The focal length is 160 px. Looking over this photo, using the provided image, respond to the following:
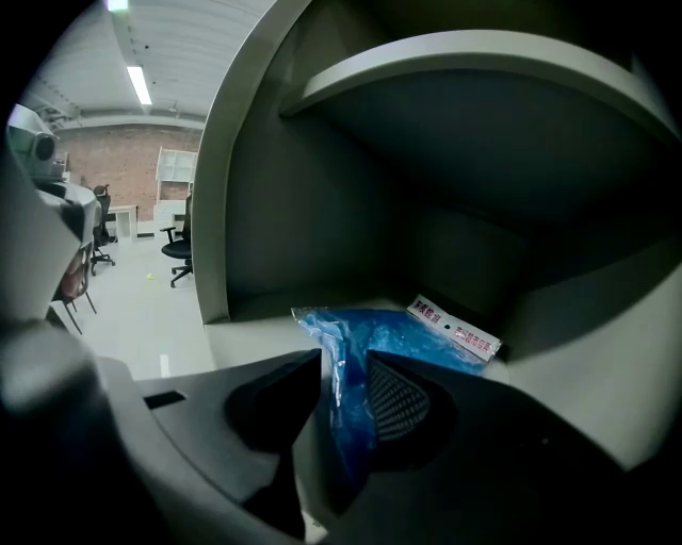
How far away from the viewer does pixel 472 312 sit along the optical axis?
30.5 cm

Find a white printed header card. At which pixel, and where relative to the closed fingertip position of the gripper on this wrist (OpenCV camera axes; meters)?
(455,329), offset (0.142, 0.017, 0.061)

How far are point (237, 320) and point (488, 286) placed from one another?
1.474 ft

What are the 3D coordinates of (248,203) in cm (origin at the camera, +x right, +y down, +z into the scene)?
(-8.8, -6.3, 13.0)

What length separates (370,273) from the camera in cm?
36.2

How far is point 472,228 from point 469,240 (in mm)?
28

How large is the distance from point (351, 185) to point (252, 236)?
150mm

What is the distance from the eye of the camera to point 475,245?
0.30 meters

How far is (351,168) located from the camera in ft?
0.65

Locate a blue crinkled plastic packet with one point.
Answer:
(396, 340)

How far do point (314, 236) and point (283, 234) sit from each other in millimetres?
45

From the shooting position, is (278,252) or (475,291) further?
(475,291)

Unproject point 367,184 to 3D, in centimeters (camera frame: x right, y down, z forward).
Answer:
(3.6, -14.0, 23.6)

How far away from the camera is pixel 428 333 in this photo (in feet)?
0.55

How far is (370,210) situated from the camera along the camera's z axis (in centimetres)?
27.0

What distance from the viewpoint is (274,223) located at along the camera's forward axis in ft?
0.51

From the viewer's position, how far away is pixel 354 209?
9.41 inches

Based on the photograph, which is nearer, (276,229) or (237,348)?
(237,348)
